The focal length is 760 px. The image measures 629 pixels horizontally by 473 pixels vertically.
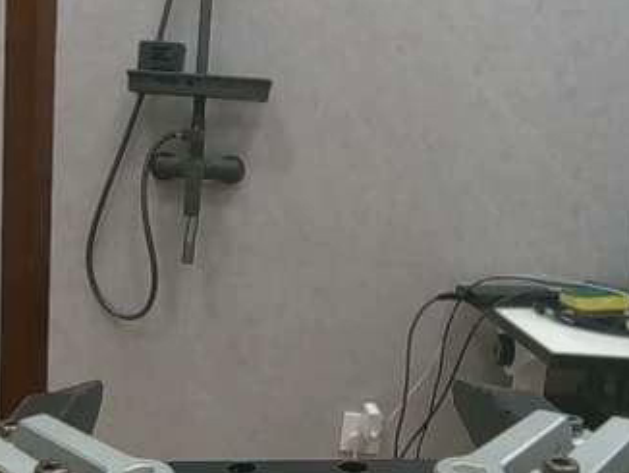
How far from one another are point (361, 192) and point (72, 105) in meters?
0.633

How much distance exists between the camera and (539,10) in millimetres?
1611

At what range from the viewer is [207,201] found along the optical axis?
160.2 cm

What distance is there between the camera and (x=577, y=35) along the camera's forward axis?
64.02 inches

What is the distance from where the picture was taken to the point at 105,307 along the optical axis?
1.608 metres

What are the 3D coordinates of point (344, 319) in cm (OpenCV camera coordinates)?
(6.1, 17.9, 166.3)

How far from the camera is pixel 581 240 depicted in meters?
1.688

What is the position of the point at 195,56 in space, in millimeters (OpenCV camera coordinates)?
(-240, -360, 1510)

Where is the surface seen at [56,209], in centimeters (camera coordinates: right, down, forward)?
(-54.6, -5.7, 157.2)

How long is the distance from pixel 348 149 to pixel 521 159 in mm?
367

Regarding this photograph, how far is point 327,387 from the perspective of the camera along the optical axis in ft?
5.511

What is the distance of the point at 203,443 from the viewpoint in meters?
1.669

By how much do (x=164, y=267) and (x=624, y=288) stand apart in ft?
3.240

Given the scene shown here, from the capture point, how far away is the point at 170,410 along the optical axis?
5.426 ft

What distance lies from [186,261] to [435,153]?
568mm

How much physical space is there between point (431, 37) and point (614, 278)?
2.140 ft

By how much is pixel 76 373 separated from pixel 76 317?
124 millimetres

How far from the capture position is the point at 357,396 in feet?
5.541
